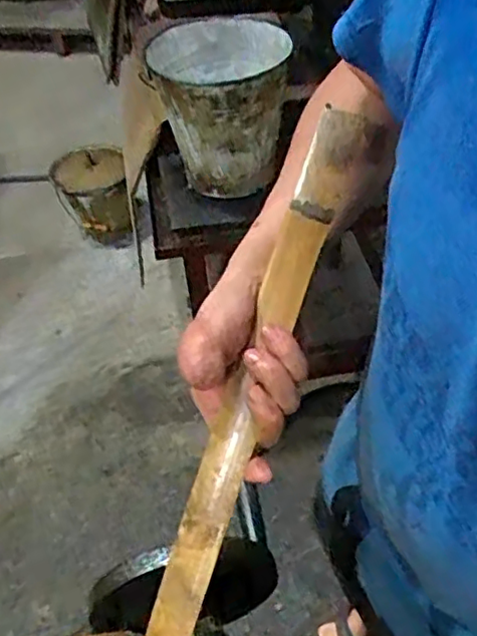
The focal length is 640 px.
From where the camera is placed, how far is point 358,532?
0.605 metres

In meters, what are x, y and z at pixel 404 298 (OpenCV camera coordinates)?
(0.087, -0.010, 0.332)

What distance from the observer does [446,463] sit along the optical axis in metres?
0.342

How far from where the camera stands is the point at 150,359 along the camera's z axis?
1753 mm

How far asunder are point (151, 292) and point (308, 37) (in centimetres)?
88.8

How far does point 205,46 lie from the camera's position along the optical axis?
1126 mm

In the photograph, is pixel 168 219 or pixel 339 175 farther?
pixel 168 219

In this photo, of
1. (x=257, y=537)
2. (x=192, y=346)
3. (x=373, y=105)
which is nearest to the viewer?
(x=192, y=346)

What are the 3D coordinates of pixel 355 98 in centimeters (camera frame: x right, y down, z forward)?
(8.6, -16.1, 45.7)

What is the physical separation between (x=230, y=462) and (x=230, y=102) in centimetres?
71.8

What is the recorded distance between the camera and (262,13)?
1172 millimetres

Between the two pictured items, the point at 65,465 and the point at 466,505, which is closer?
the point at 466,505

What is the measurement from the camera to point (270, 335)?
1.272 ft

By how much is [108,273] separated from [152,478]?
2.432ft

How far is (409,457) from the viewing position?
379 mm

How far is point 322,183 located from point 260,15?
91.2 centimetres

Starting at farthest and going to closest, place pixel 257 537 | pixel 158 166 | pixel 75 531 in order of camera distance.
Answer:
pixel 75 531 → pixel 158 166 → pixel 257 537

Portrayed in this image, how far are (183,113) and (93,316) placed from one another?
0.956 meters

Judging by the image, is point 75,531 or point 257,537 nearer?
point 257,537

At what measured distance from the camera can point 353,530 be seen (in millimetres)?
605

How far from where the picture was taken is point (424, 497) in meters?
0.373

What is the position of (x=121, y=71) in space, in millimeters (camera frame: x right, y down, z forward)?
(-348, -731, 1882)

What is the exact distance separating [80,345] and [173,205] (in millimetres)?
815
